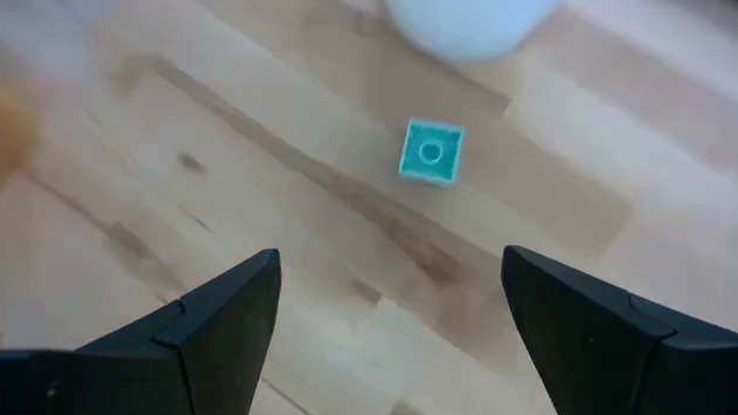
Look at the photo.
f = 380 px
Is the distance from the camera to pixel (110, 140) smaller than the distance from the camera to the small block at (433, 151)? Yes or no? no
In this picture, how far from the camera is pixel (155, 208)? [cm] Roughly 25.5 cm.
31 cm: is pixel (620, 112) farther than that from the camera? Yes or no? no
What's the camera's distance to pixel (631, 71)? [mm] Pixel (631, 71) sits about 241 mm away.
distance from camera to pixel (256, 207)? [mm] Estimated at 250 mm.
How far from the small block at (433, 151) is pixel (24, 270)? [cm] They're about 28.6 cm apart.
